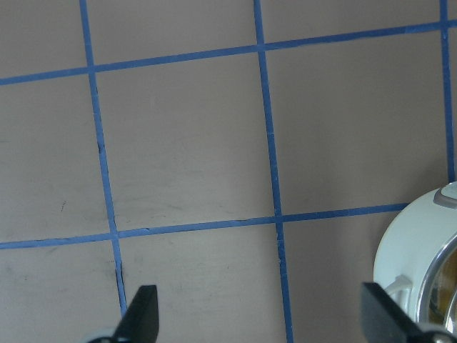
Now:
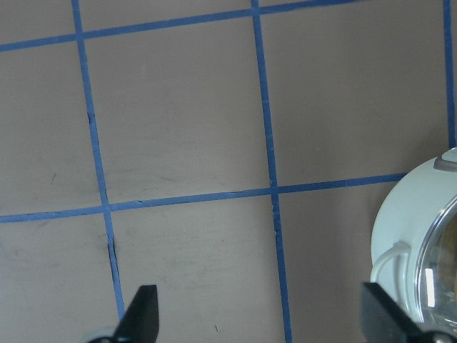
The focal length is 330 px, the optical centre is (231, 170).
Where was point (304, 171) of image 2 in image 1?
[308, 200]
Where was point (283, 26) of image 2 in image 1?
[288, 62]
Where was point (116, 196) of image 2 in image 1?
[124, 224]
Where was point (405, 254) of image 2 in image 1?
[407, 289]
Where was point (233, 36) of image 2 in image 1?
[239, 70]
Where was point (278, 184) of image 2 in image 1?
[283, 213]
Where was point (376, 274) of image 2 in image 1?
hidden
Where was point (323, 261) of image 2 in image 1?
[327, 289]
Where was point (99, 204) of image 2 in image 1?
[108, 231]
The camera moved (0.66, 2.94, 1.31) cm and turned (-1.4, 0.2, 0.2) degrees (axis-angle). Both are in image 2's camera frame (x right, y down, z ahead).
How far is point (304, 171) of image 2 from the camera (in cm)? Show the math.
In image 1: (308, 200)
Lens distortion: small
Corrected for the turn = (308, 200) rotated by (1.4, -0.2, -0.2) degrees = (307, 192)
Parallax in y = 192 - 171 = 21 px
Pixels from centre = 192 - 170 = 22 px
Depth = (focal length * move down - pixels from centre * move ahead) / parallax = (330 * 2.94 - 22 * 1.31) / 21 = (970.2 - 28.82) / 21 = 941.38 / 21 = 44.8 cm
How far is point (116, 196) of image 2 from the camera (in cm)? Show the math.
In image 1: (124, 224)
Lens distortion: small
Corrected for the turn = (124, 224) rotated by (1.4, -0.2, -0.2) degrees = (123, 216)
Parallax in y = 216 - 196 = 20 px
Pixels from centre = 216 - 170 = 46 px
Depth = (focal length * move down - pixels from centre * move ahead) / parallax = (330 * 2.94 - 46 * 1.31) / 20 = (970.2 - 60.26) / 20 = 909.94 / 20 = 45.5 cm
